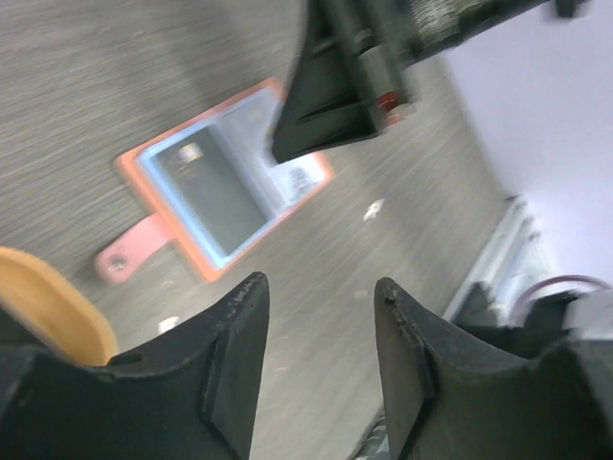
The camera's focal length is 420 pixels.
the spot at x=292, y=176 depth value	35.4cm
the spot at x=331, y=150 observed depth	40.2cm
closer to camera (the spot at x=111, y=287 vs the spot at x=463, y=228)	The spot at x=111, y=287
nearer to lens (the spot at x=377, y=104 / the spot at x=434, y=129)	The spot at x=377, y=104
the spot at x=212, y=92 distance to camera	33.0cm
3D distance between the spot at x=377, y=104 and the spot at x=292, y=176	12.5cm
